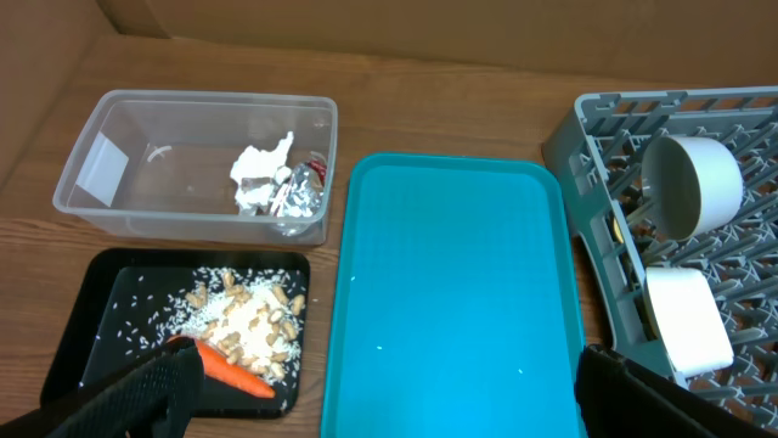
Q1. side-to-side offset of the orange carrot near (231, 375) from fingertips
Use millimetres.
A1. 178 millimetres to the left.

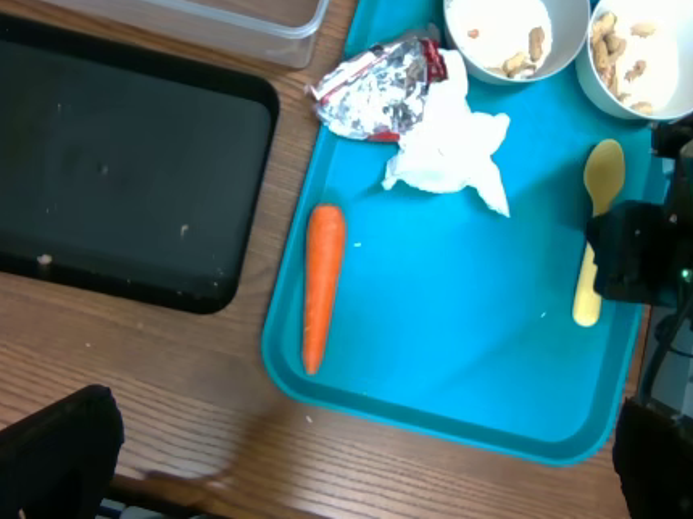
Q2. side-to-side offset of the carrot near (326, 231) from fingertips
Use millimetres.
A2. 33 millimetres to the left.

